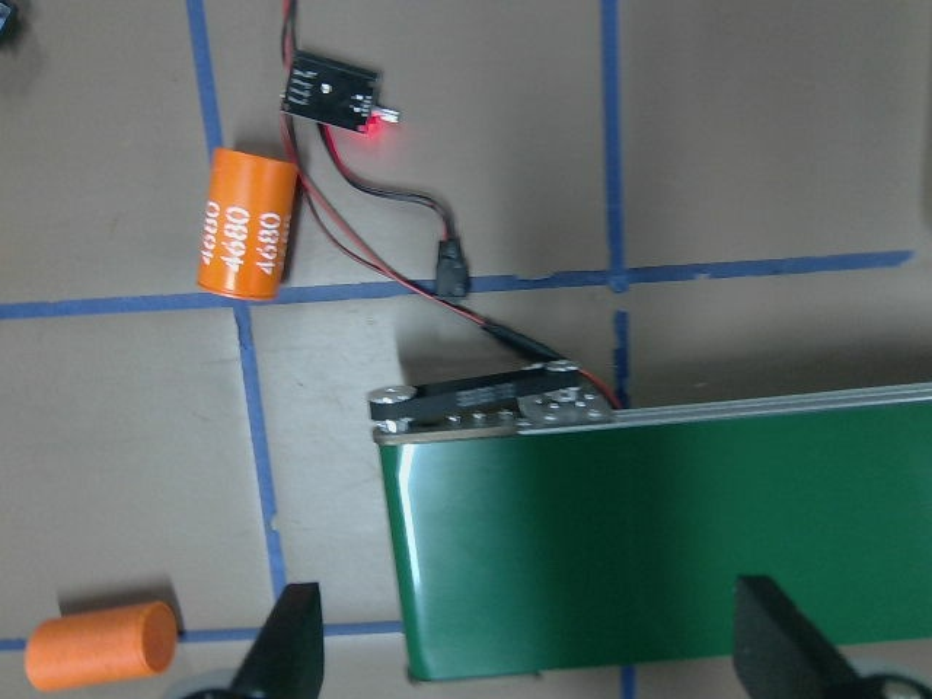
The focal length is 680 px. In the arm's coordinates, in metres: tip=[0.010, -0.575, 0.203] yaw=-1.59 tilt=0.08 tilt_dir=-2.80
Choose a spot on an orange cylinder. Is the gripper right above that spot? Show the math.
Orange cylinder: at (251, 197)
Spot straight below the gripper: (481, 371)
Offset right in the image: about -0.122 m
Offset up in the image: about 0.102 m
Image right, in the arm's axes = (cos(yaw), sin(yaw)) = (cos(-1.59), sin(-1.59)) = (-0.019, -1.000)
Image up, in the arm's axes = (-sin(yaw), cos(yaw)) = (1.000, -0.019)
Move = offset right * image right + offset up * image up = -0.122 * (-0.019, -1.000) + 0.102 * (1.000, -0.019) = (0.104, 0.120) m
New position = tip + move = (0.010, -0.575) + (0.104, 0.120) = (0.114, -0.455) m
Distance to move = sqrt(0.104^2 + 0.120^2) = 0.159 m
Lined up (within 0.02 m)? 0.159 >= 0.02, so no
